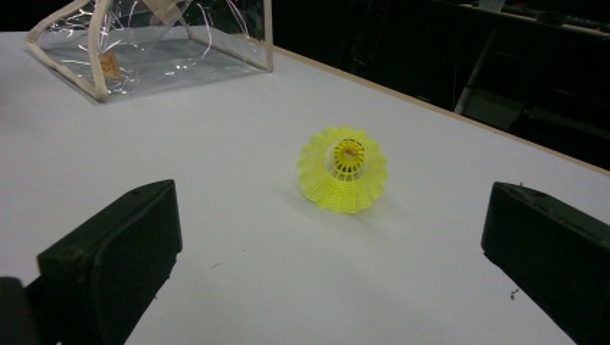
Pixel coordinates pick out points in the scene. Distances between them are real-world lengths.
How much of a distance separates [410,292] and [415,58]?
1.809 m

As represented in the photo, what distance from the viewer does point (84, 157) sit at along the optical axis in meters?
0.245

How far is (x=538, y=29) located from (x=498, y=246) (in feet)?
3.958

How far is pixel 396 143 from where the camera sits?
34.6cm

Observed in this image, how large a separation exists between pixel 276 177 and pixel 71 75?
0.915ft

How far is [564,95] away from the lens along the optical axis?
41.74 inches

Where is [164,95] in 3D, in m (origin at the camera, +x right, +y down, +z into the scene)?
(-0.161, -0.088, 0.359)

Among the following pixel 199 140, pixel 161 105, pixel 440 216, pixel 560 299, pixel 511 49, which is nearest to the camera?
pixel 560 299

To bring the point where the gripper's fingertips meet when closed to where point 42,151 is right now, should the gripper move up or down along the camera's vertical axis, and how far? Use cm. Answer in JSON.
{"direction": "up", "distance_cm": 2.2}

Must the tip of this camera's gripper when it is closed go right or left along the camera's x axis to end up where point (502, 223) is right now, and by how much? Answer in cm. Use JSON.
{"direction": "right", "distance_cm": 4.4}

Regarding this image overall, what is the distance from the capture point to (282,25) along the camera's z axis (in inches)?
68.98

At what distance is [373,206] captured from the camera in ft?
0.814

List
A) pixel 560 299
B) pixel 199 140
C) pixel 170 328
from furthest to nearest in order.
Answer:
pixel 199 140
pixel 170 328
pixel 560 299

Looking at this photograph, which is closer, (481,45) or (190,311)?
(190,311)

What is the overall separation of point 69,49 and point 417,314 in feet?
1.703

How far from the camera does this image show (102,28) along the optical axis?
1.142 feet

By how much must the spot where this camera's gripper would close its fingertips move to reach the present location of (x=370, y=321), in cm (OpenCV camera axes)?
(2.7, 7.4, 5.5)

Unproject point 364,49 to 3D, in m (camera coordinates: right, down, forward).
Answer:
(0.383, -0.779, 1.984)

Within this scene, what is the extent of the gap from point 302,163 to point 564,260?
179 mm

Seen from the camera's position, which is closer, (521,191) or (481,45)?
(521,191)

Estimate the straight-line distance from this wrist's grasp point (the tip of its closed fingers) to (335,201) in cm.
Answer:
13.2

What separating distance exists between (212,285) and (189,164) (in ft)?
0.391

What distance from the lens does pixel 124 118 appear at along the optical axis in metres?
0.304

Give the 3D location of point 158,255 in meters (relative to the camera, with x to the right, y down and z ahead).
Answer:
(-0.034, 0.020, 0.073)

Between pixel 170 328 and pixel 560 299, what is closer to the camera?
pixel 560 299

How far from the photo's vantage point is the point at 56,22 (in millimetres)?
412

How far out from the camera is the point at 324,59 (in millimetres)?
1787
